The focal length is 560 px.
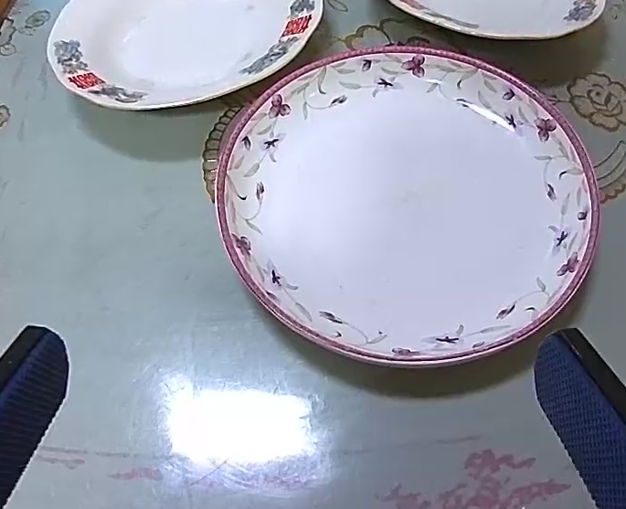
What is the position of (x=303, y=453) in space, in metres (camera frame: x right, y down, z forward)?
(-0.004, 0.090, 0.244)

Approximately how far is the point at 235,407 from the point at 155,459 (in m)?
0.046

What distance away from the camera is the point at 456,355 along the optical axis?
0.767ft

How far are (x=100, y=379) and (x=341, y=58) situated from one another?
0.747ft

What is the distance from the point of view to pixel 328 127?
32.4 cm

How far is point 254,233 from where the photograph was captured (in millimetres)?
284

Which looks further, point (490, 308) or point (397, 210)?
point (397, 210)

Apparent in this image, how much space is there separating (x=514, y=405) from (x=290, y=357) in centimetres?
10.9

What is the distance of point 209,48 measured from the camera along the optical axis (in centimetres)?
36.5

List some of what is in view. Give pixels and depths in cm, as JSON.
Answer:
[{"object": "pink-rimmed floral plate", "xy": [408, 206], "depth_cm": 29.7}, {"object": "table", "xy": [141, 259], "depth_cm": 29.7}]

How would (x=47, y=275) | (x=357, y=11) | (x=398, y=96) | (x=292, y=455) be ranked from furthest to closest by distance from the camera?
(x=357, y=11), (x=398, y=96), (x=47, y=275), (x=292, y=455)

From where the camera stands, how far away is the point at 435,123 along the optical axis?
322 mm

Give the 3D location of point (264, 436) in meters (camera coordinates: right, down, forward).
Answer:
(-0.022, 0.084, 0.249)

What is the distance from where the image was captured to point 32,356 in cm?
9.7

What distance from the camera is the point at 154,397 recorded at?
25.9 cm

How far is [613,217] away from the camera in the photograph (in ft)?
0.964

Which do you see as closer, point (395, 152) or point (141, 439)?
point (141, 439)

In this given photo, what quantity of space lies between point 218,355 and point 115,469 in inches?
3.01
